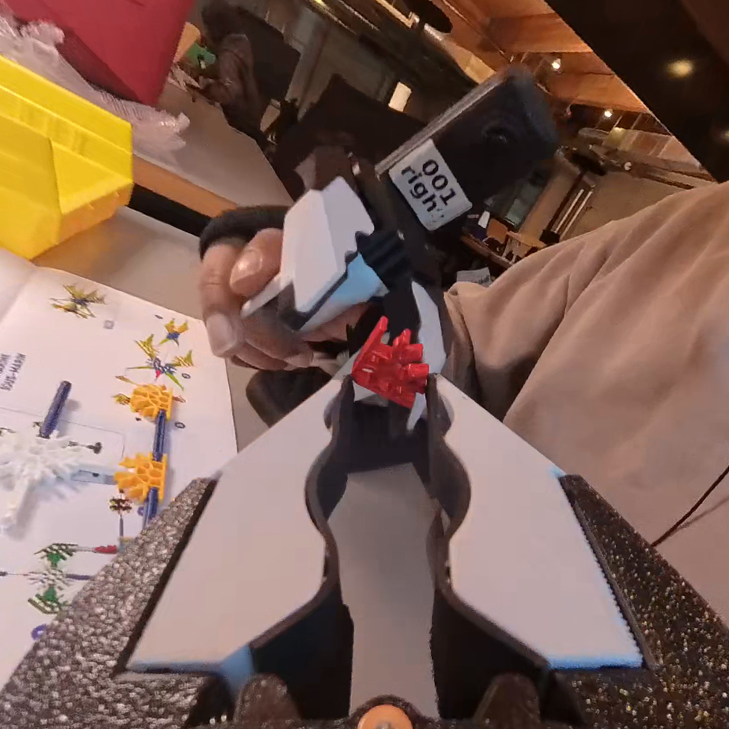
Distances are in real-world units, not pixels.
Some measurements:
Judging from the image, how far is the spot at pixel (189,96) from the spot at pixel (7,29)? -> about 53in
in the picture how much farther away the spot at pixel (686,174) is than the spot at pixel (459,543) -> about 190in
How far from the camera would you say the spot at pixel (671,448) is? -> about 9in
Of the spot at pixel (189,96) and the spot at pixel (187,620), is the latter farther from the camera? -> nope
